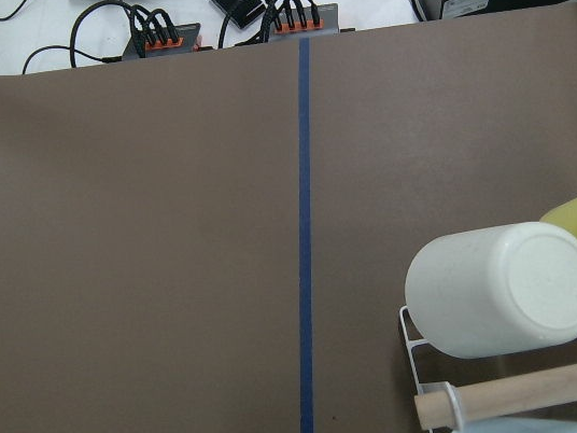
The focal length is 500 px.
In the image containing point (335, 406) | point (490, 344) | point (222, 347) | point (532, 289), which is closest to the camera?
point (532, 289)

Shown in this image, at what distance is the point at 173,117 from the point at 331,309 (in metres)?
0.24

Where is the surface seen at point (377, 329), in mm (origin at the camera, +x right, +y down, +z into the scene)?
(69, 88, 390)

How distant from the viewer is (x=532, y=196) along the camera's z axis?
39.7 centimetres

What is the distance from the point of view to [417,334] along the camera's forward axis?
1.258ft

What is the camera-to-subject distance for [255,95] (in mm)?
475

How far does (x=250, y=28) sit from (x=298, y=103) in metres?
0.22

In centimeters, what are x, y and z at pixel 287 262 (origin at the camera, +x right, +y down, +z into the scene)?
(0.0, 3.8, 42.0)

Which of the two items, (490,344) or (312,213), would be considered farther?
(312,213)

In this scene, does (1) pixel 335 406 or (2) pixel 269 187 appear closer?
(1) pixel 335 406

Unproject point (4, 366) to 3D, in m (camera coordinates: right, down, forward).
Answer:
(-0.249, 0.132, 0.440)

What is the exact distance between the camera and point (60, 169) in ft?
1.61

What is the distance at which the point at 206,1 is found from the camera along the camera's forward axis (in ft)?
2.14

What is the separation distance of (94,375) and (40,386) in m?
0.05

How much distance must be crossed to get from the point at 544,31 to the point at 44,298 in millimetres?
507

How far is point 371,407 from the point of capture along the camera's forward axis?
373 mm

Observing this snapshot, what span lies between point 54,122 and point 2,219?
109 millimetres

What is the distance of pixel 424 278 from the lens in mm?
283

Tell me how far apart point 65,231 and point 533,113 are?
432mm

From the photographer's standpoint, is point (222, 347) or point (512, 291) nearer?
point (512, 291)

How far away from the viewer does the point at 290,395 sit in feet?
1.27

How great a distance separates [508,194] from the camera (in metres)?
0.40

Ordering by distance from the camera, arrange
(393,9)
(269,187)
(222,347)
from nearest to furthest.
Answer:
1. (222,347)
2. (269,187)
3. (393,9)
